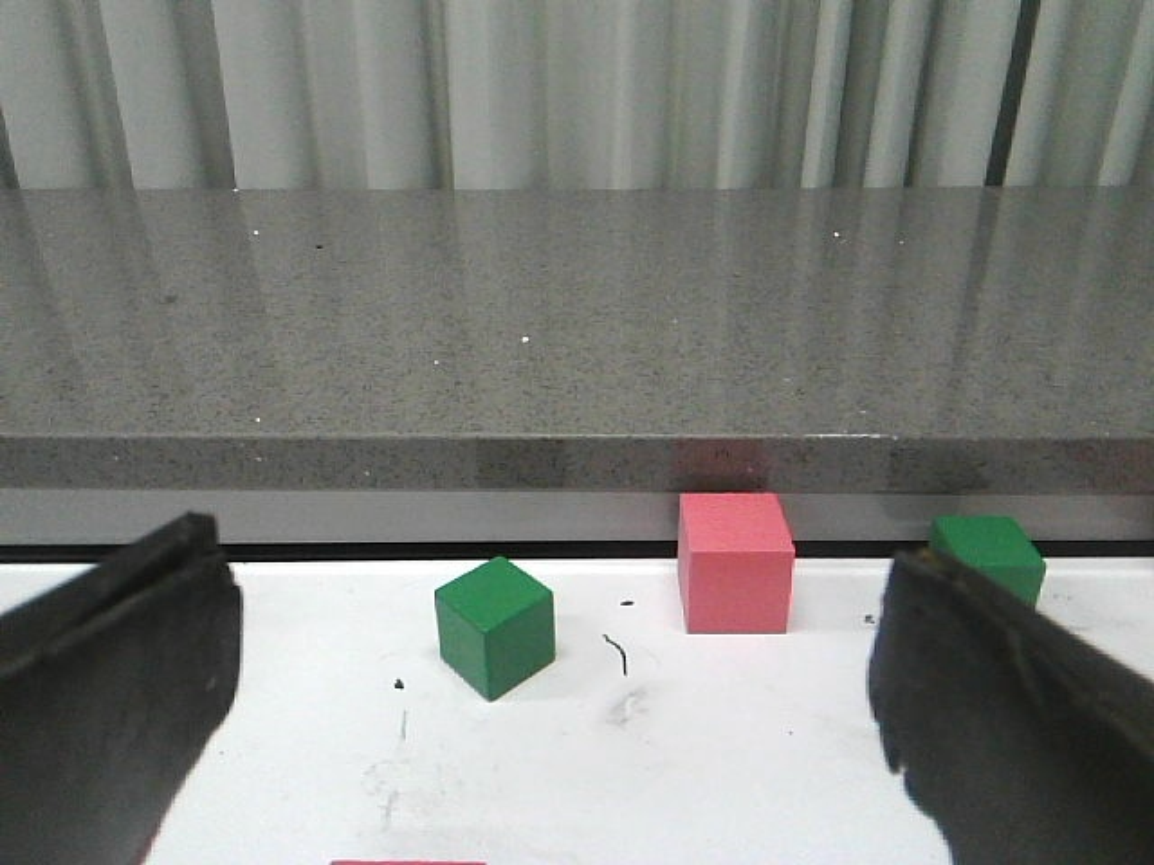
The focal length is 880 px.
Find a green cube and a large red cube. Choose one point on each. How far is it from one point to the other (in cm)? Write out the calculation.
Green cube: at (494, 611), depth ~ 47.2 cm
Large red cube: at (734, 539), depth ~ 50.9 cm
Difference in the image plane ~ 13.8 cm
Depth difference = 50.9 - 47.2 = 3.7 cm
Straight-line distance = sqrt(difference in the image plane**2 + depth difference**2) = sqrt(13.8**2 + 3.7**2) = 14.3 cm
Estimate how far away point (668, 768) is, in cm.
44.1
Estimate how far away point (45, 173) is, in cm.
112.3
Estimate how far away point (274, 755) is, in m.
0.450
